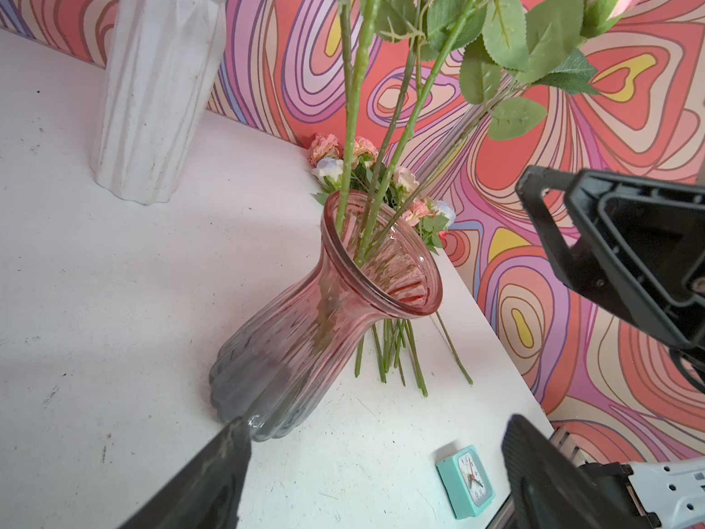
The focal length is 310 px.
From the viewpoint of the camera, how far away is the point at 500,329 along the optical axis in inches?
30.41

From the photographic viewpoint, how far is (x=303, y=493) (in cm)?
29.2

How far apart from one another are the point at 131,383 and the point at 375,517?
258mm

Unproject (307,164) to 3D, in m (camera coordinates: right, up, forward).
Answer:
(-0.092, 0.199, 0.663)

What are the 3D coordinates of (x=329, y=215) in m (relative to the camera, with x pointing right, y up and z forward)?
(-0.013, 0.027, 0.182)

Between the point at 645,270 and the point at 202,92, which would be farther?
the point at 202,92

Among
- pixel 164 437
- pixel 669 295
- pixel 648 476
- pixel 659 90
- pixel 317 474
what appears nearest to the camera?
pixel 669 295

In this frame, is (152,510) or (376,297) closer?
(152,510)

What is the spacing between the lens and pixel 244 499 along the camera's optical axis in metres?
0.264

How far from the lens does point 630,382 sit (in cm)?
57.7

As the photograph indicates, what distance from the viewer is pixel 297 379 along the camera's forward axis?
237 millimetres

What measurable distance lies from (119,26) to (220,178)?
0.218m

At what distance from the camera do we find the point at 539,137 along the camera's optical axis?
0.727 metres

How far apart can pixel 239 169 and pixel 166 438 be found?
0.378 m

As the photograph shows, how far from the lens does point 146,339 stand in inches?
11.55

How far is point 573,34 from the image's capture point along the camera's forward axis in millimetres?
201

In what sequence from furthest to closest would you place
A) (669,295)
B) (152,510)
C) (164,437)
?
1. (164,437)
2. (669,295)
3. (152,510)

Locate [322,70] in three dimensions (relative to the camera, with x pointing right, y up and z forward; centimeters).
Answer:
(-5.8, 37.1, 62.7)

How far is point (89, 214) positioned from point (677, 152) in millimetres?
931

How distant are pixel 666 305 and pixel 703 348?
0.027 m

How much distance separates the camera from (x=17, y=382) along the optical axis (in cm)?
23.4

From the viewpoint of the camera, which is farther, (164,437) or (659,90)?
(659,90)

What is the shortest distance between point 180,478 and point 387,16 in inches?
8.99
